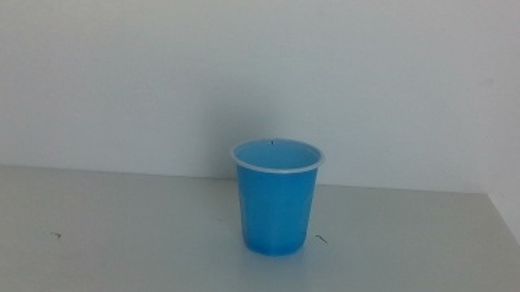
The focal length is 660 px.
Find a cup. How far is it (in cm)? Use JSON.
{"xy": [286, 205], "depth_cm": 49.6}
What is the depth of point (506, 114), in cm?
62.2
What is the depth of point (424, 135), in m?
0.633
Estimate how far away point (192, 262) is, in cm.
50.0
